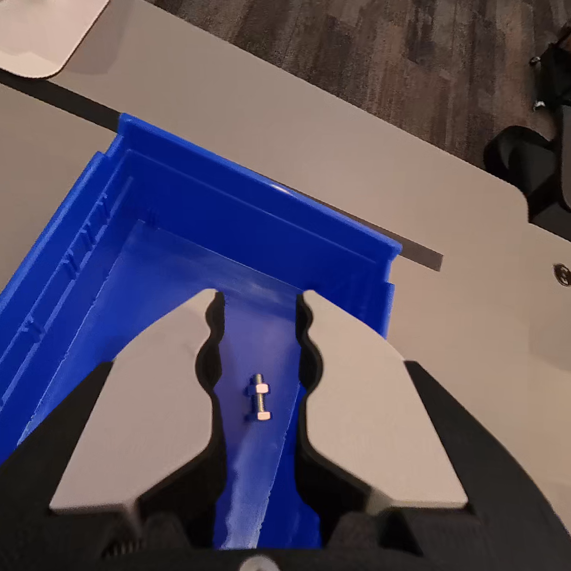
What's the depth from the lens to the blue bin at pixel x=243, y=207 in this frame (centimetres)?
Estimated at 28.7 cm.
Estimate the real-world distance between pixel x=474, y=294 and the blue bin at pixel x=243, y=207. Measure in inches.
Straight line: 11.6 in.
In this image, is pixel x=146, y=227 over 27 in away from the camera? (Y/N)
N
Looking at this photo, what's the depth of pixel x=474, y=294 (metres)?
0.438 m.
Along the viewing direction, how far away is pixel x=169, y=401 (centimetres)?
8.0 cm, roughly.
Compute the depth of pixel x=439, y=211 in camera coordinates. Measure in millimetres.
The depth is 470 mm.
